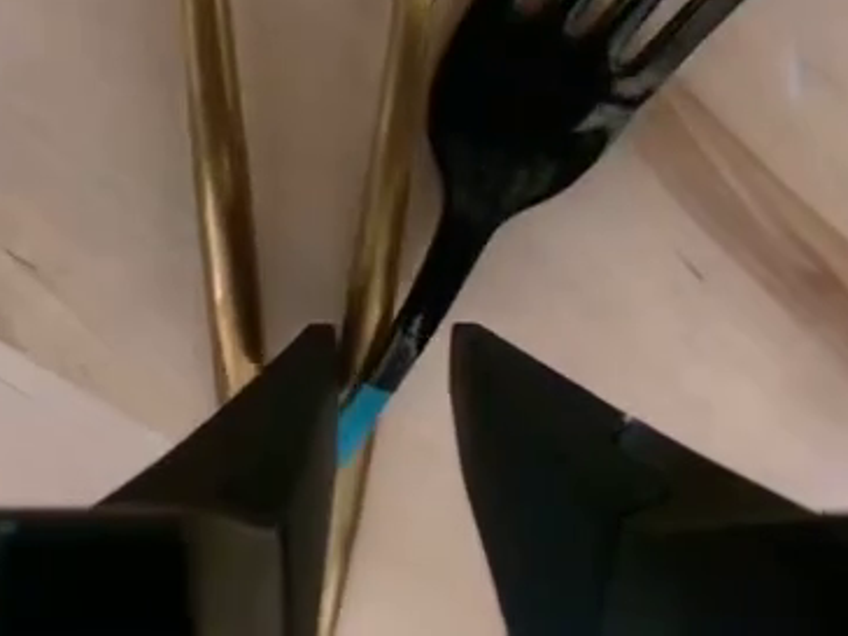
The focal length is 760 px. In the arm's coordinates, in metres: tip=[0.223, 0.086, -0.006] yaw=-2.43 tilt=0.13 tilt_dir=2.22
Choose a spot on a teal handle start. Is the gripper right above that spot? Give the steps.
Teal handle start: pixel (362, 418)
Going straight down, the gripper lands at: (403, 338)
Offset right in the image ≈ -0.006 m
Offset up in the image ≈ -0.015 m
Image right, in the arm's axes = (cos(yaw), sin(yaw)) = (cos(-2.43), sin(-2.43)) = (-0.757, -0.653)
Image up, in the arm's axes = (-sin(yaw), cos(yaw)) = (0.653, -0.757)
Move = offset right * image right + offset up * image up = -0.006 * (-0.757, -0.653) + (-0.015) * (0.653, -0.757) = (-0.005, 0.015) m
Goal = tip + move = (0.223, 0.086) + (-0.005, 0.015) = (0.218, 0.101) m
Length of the move = sqrt((-0.005)^2 + 0.015^2) = 0.016 m
Lined up (within 0.02 m)? 0.016 < 0.02, so yes
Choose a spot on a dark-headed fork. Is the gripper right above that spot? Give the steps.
Dark-headed fork: pixel (525, 78)
Going straight down, the gripper lands at: (403, 338)
Offset right in the image ≈ 0.013 m
Offset up in the image ≈ 0.040 m
Image right, in the arm's axes = (cos(yaw), sin(yaw)) = (cos(-2.43), sin(-2.43)) = (-0.757, -0.653)
Image up, in the arm's axes = (-sin(yaw), cos(yaw)) = (0.653, -0.757)
Move = offset right * image right + offset up * image up = 0.013 * (-0.757, -0.653) + 0.040 * (0.653, -0.757) = (0.016, -0.039) m
Goal = tip + move = (0.223, 0.086) + (0.016, -0.039) = (0.239, 0.047) m
Length of the move = sqrt(0.016^2 + (-0.039)^2) = 0.042 m
Lined up (within 0.02 m)? 0.042 >= 0.02, so no
